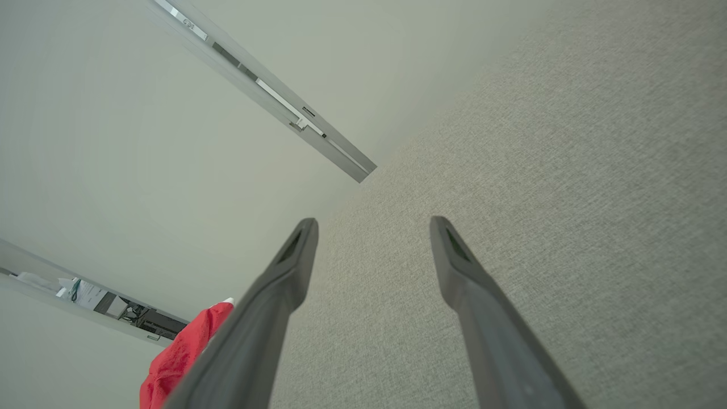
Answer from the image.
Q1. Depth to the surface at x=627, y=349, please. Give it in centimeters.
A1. 12.9 centimeters

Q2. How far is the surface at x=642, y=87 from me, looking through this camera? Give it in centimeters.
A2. 19.0 centimeters

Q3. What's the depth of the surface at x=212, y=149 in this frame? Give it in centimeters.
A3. 76.2 centimeters

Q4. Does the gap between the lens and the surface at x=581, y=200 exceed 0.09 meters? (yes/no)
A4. Yes

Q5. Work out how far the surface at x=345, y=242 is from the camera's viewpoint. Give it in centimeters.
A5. 38.6 centimeters

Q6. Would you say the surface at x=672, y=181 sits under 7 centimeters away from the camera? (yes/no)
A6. No

